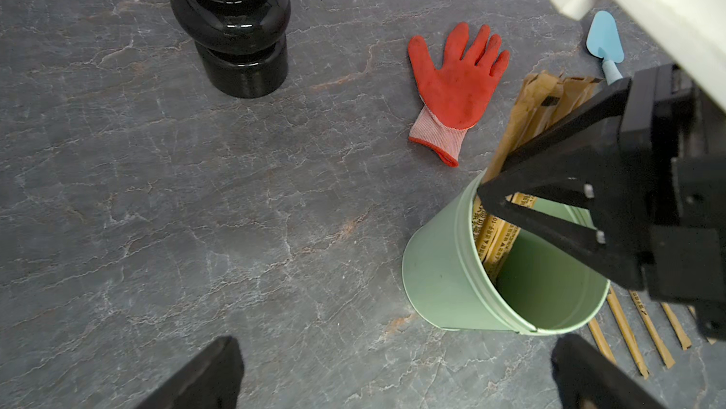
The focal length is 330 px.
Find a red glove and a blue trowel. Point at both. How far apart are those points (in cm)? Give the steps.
Red glove: at (456, 88), depth ≈ 43.3 cm
Blue trowel: at (604, 44), depth ≈ 54.5 cm
Gap across the image ≈ 28.7 cm
Depth gap = 54.5 − 43.3 = 11.2 cm
Total distance = √(gap across the image² + depth gap²) = √(28.7² + 11.2²) = 30.8 cm
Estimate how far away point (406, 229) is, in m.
0.35
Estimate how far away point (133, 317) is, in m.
0.27
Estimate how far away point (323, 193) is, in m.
0.35
